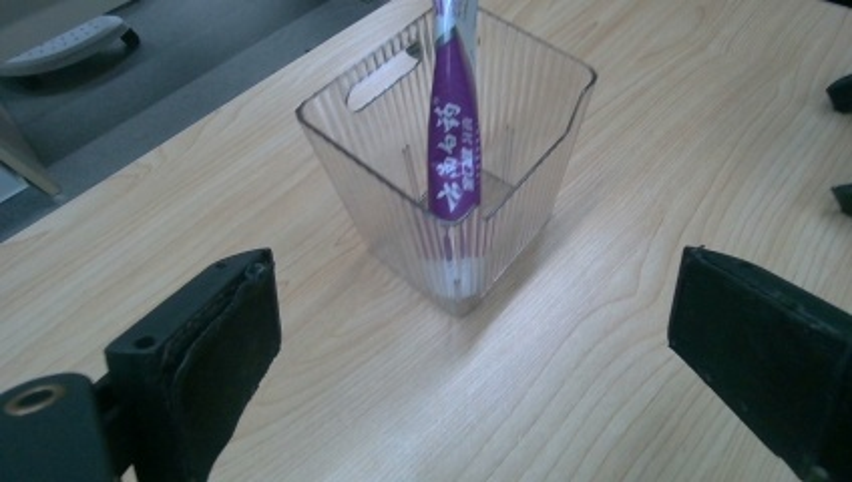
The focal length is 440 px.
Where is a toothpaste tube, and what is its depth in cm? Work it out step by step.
Position in the image: (453, 153)
Endpoints: (431, 110), (477, 110)
Apparent span = 477 - 431 = 46 px
True span ~ 2.2 cm
Distance = focal length * true span / apparent span = 440 * 2.2 / 46 = 21.0 cm
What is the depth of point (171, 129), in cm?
128.5
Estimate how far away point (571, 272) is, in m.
0.263
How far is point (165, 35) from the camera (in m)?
1.562
